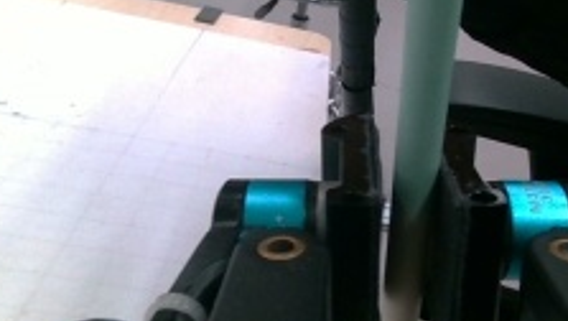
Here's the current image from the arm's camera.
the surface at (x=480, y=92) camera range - 37.8 centimetres
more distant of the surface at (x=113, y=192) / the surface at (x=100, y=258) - the surface at (x=113, y=192)
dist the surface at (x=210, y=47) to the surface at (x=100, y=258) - 26.4 centimetres
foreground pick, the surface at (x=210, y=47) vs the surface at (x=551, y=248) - the surface at (x=551, y=248)
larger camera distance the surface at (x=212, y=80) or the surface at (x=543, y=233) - the surface at (x=212, y=80)
